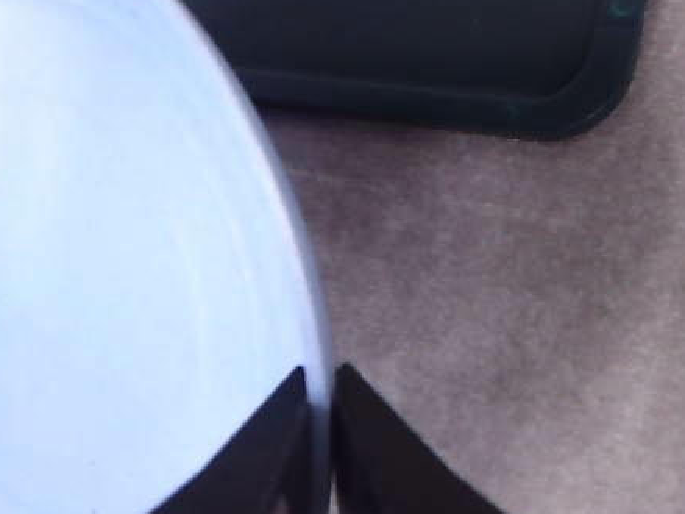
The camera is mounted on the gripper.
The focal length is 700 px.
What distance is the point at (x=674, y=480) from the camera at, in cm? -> 19.6cm.
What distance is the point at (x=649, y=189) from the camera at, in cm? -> 20.5cm.
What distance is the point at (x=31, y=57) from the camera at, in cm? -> 14.9cm.
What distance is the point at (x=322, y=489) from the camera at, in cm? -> 11.0cm.
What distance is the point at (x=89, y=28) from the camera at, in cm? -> 13.7cm.
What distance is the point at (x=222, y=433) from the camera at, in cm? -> 14.3cm.
